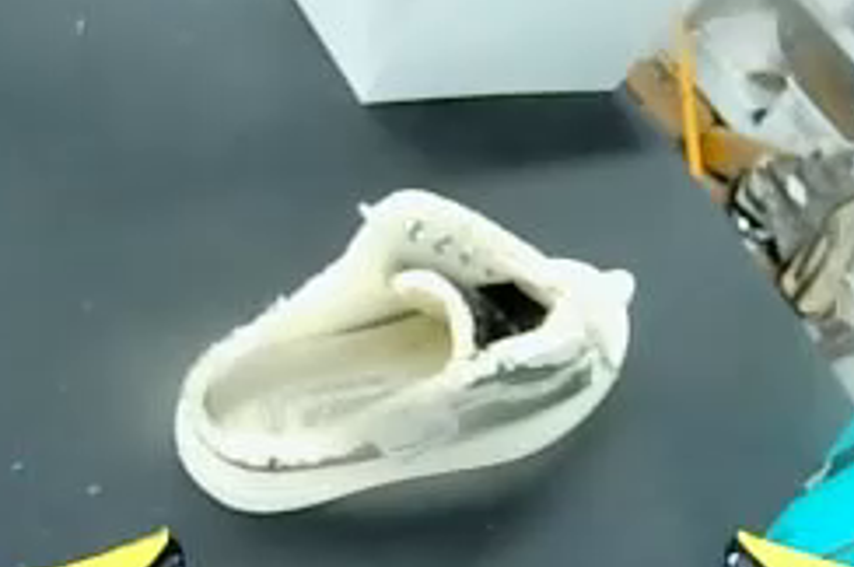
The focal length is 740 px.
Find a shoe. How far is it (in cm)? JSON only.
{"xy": [446, 351], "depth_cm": 34.2}
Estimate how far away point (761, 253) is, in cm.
182.4
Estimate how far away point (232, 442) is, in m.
0.293
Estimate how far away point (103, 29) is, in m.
0.442
